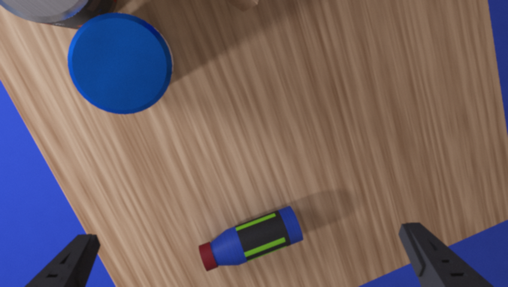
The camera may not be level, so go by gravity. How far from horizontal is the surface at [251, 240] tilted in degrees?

~28°

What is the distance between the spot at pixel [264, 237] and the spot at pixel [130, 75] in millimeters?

~227 millimetres

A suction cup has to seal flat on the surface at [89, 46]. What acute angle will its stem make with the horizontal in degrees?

~90°

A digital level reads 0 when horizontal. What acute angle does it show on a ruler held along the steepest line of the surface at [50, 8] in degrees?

~0°

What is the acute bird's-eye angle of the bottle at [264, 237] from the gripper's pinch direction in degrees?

~16°

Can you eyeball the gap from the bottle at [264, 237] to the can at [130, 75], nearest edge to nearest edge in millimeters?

~169 millimetres

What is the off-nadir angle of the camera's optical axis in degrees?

~18°

